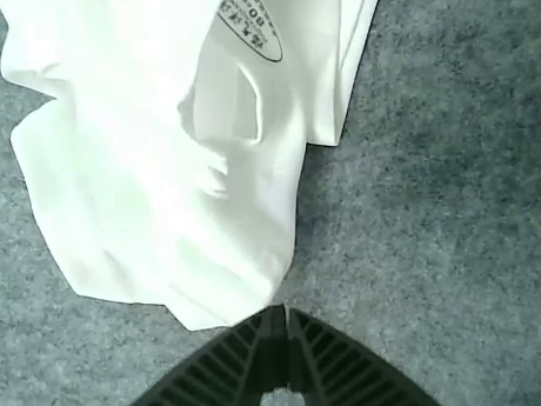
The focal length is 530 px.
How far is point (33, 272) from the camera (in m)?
0.223
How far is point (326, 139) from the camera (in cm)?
19.0
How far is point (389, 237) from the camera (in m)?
0.201
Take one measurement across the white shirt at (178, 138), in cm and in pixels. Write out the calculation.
True span ≈ 10.5 cm
Endpoints: (11, 138), (339, 138)
Apparent span = 339 − 11 = 328 px
